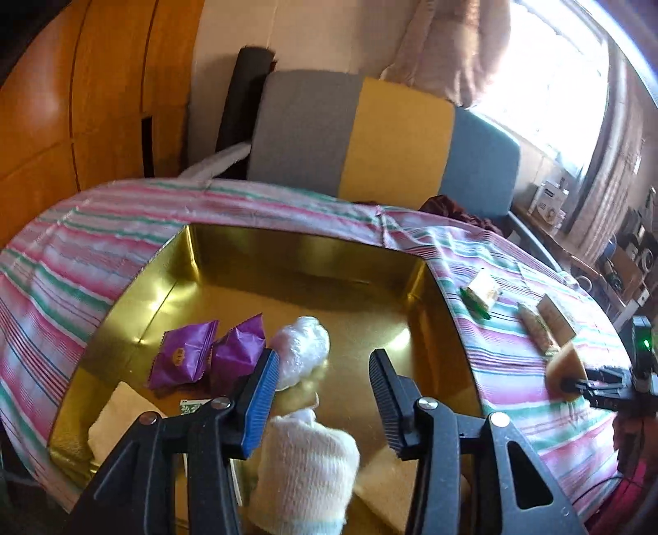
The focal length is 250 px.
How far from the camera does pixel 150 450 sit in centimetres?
4.9

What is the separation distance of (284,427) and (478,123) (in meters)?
1.165

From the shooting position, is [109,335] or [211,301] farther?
[211,301]

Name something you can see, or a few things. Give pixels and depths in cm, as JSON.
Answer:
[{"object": "white knit roll", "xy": [304, 457], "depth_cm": 10.9}, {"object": "plastic-wrapped ball", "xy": [302, 350], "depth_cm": 17.2}, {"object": "gold box", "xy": [288, 255], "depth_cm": 28.0}]

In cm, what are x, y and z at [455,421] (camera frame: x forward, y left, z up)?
(6.4, -4.2, -4.2)

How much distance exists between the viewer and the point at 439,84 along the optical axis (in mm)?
716

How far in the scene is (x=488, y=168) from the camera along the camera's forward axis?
0.795 metres

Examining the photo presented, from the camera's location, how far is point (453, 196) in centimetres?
86.8

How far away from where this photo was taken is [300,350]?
0.171 meters

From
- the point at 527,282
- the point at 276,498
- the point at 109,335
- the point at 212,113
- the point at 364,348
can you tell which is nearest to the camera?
the point at 276,498

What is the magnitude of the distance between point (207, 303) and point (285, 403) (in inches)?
5.07

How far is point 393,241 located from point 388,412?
343mm

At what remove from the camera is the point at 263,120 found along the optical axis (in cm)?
81.2

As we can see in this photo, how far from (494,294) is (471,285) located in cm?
5.0

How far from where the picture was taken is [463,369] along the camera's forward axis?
165mm

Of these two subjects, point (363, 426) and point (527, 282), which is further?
point (527, 282)

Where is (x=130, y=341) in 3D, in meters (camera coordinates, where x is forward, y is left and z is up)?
(0.173, 0.171, -0.048)

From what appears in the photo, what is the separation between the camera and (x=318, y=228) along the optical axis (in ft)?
1.216
